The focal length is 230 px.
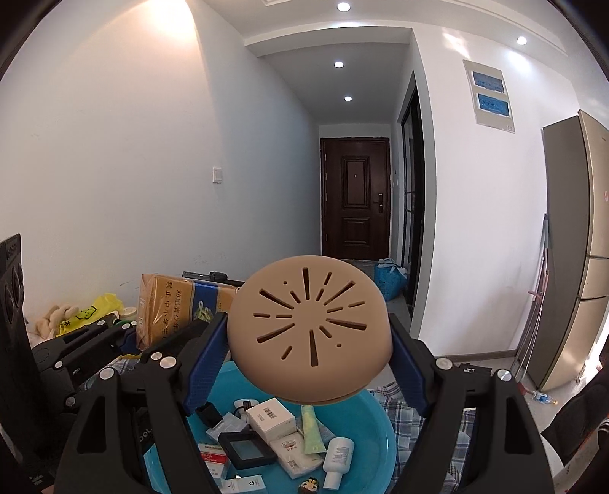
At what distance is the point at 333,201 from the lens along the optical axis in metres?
4.03

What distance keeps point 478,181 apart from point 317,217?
2.94 meters

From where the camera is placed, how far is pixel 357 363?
82 mm

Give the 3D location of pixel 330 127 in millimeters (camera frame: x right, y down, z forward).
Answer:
(485, -2242, 3712)

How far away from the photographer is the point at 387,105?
2.60 m

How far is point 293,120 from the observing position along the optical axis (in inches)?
95.44

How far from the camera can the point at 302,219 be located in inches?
120.09

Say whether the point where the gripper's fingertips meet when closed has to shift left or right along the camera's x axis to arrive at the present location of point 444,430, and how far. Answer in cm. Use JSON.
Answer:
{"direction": "right", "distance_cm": 3.8}

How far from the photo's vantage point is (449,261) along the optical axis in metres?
1.24

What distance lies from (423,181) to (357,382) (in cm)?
234.5

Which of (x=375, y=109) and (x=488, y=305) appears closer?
(x=488, y=305)

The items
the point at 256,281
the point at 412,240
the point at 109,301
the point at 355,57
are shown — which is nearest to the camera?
the point at 256,281

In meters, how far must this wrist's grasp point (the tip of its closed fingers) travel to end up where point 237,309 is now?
0.04

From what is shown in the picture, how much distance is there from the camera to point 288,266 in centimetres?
12.3

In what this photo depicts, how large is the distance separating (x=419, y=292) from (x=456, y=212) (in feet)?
2.10

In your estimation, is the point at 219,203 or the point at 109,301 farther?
the point at 219,203

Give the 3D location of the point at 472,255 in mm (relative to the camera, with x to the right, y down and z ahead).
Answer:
(1053, 9, 1177)

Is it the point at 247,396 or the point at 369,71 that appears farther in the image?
the point at 369,71

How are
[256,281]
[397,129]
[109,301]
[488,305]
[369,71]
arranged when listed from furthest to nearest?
[397,129] → [369,71] → [488,305] → [109,301] → [256,281]

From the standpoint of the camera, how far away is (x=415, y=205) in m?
2.16

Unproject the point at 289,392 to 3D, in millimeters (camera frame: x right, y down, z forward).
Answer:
(-5, 54, 80)

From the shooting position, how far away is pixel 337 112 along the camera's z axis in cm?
307.9

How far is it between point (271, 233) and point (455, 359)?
188.8 cm

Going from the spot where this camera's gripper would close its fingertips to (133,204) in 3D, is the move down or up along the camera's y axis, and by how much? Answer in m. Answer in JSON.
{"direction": "up", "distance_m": 0.233}

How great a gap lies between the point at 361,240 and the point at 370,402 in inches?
152.95

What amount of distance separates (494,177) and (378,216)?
2.84 meters

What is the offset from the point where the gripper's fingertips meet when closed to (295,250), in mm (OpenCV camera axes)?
(-97, -82, 2668)
